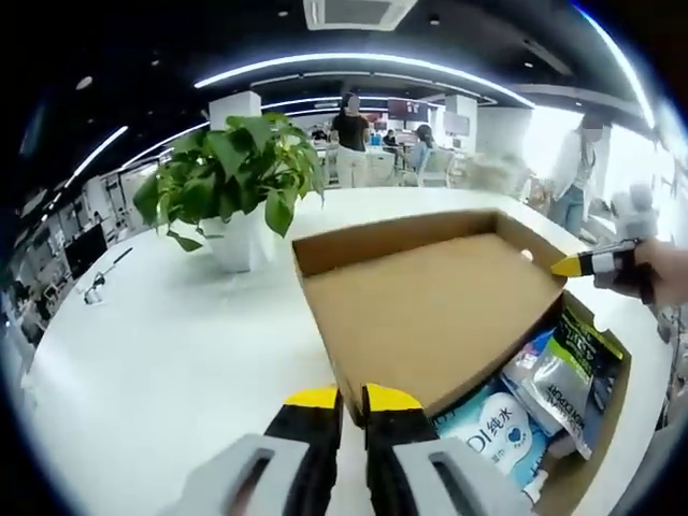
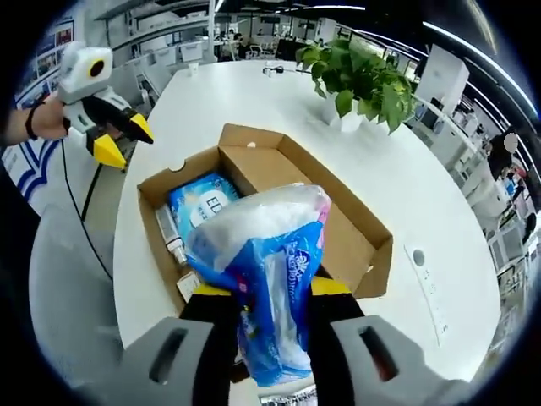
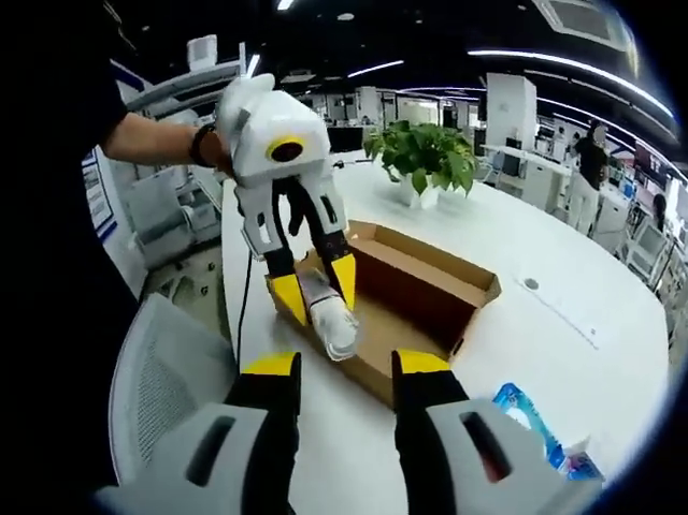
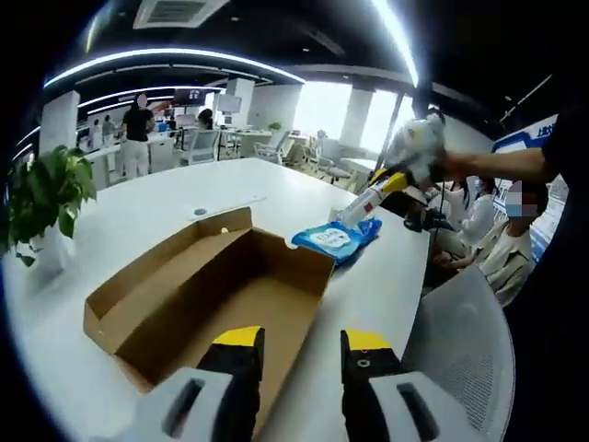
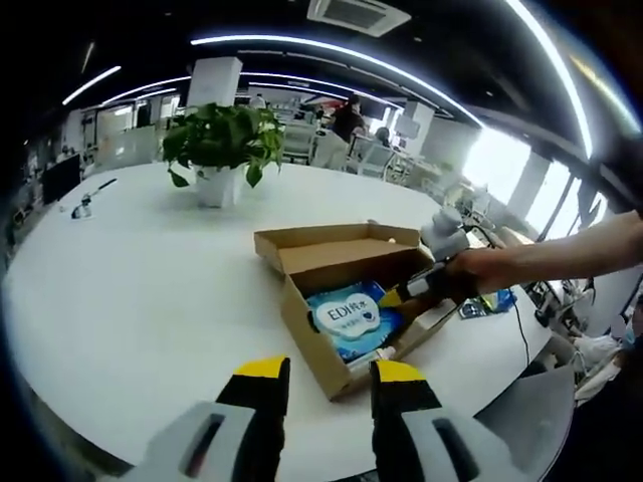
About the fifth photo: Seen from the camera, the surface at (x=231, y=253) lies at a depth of 39.6 cm.
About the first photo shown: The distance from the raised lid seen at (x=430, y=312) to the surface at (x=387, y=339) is 4.6 cm.
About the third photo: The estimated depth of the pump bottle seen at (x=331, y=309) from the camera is 15.6 cm.
